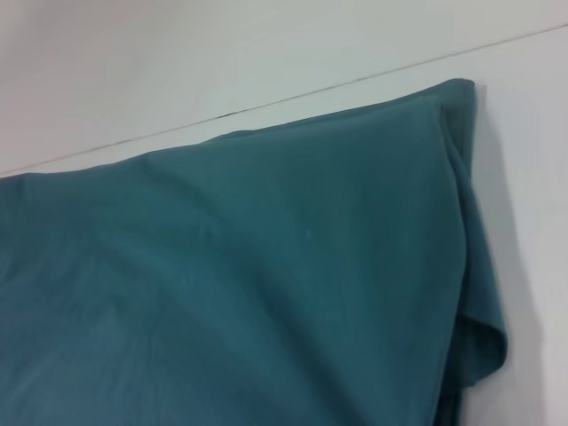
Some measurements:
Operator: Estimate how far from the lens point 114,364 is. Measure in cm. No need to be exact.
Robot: 32 cm
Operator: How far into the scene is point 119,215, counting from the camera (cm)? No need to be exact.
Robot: 41 cm
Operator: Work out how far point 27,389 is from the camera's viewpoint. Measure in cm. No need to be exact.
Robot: 34 cm
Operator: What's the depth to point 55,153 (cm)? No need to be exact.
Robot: 53 cm
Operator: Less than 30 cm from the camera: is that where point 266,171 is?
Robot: no
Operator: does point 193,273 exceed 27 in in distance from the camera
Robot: no
